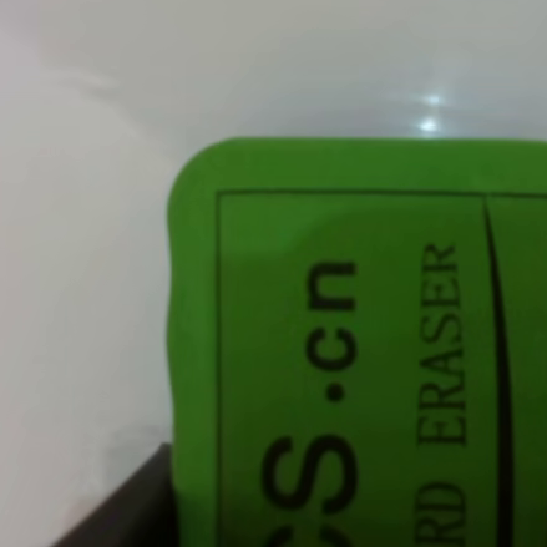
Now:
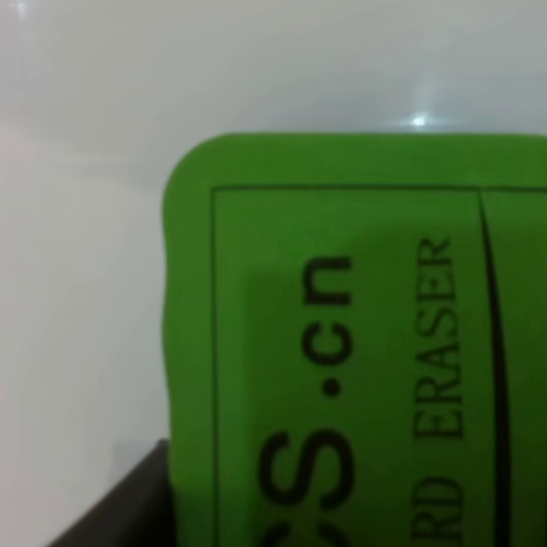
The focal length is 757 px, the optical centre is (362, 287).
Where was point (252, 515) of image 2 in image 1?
moved
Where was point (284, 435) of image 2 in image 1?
moved
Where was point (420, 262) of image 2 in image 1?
[425, 268]
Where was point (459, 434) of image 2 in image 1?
moved
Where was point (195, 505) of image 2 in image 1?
moved
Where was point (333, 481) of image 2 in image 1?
moved
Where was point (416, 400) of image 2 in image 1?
moved
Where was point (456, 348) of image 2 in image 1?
moved
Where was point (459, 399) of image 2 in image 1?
moved
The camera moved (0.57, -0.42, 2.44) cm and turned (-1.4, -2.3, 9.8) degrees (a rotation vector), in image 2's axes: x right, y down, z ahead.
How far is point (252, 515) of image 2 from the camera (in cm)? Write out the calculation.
Match in image 1: it moved, so can't triangulate
Depth by eye ≈ 9.3 cm
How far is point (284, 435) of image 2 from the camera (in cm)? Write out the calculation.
Match in image 1: it moved, so can't triangulate
Depth by eye ≈ 9.1 cm
